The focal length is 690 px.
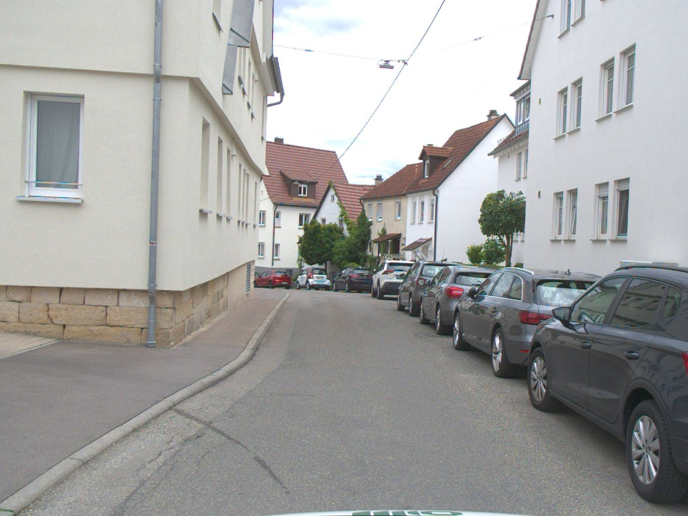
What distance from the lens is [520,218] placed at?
2703 cm

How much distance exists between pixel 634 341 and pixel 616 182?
1134 cm

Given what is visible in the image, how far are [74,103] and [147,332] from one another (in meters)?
3.36

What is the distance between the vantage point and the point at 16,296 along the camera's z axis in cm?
990

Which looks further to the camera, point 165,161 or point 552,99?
point 552,99

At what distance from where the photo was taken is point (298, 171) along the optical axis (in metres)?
68.6

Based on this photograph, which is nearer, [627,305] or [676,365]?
[676,365]

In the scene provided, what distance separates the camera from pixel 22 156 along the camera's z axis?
1008cm

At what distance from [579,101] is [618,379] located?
575 inches

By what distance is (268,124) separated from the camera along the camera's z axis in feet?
84.6

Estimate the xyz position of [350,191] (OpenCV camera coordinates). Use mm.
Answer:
(582, -5270, 58326)

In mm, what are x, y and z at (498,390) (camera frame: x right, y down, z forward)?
(1830, 1491, 8170)

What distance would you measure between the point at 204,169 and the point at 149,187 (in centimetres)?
217

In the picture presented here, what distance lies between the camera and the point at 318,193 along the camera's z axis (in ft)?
225

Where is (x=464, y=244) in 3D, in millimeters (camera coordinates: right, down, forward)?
(7062, -759, 40472)

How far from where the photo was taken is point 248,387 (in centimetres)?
829

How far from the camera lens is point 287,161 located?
68539mm

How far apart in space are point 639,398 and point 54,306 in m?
8.27

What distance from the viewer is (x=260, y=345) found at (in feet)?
39.0

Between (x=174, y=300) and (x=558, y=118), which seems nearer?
(x=174, y=300)

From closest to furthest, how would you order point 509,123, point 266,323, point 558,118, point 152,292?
point 152,292
point 266,323
point 558,118
point 509,123

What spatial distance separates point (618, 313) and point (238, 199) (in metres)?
13.1

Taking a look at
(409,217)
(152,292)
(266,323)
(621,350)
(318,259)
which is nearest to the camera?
(621,350)
